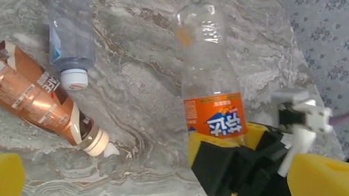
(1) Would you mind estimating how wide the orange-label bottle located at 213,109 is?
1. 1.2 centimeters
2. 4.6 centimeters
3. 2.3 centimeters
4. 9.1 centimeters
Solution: 2
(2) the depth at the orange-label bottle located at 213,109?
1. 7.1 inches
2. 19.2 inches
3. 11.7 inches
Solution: 3
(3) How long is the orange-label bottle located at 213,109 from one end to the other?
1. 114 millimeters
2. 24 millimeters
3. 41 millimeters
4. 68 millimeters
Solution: 4
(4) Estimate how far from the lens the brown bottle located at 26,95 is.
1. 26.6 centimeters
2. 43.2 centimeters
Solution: 1
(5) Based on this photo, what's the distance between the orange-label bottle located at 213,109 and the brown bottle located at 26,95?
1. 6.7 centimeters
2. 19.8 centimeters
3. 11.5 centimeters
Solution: 2
